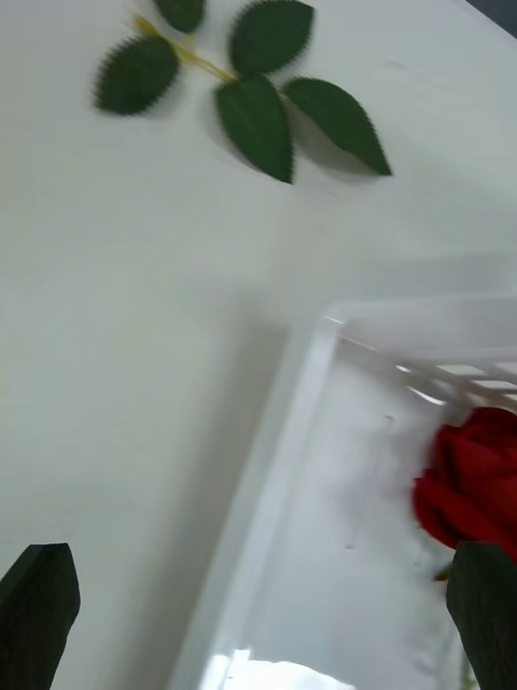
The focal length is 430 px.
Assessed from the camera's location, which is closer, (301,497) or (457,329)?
(457,329)

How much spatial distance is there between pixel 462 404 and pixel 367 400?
54mm

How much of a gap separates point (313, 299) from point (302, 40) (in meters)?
0.135

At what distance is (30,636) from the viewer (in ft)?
0.256

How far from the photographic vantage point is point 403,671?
235 mm

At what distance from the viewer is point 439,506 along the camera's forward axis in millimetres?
207

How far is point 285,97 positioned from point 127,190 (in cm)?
9.6

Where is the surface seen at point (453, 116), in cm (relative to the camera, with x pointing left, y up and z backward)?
(-11.9, 13.7, -24.9)

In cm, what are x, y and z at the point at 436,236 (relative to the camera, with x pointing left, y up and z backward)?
(-10.7, 6.4, -24.7)

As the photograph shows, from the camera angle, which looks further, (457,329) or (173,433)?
(173,433)

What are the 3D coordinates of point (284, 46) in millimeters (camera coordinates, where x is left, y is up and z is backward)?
(-16, 154, -216)

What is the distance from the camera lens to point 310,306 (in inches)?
8.90

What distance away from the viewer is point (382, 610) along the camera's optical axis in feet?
0.760

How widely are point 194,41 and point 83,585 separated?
26.7cm

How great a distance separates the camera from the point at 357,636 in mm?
228

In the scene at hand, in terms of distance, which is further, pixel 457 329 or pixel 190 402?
pixel 190 402

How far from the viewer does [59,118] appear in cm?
19.2

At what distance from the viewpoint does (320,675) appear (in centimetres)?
22.3

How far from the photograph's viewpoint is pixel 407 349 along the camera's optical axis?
20.3 centimetres

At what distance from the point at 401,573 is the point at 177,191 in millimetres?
237

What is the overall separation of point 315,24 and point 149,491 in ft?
0.843
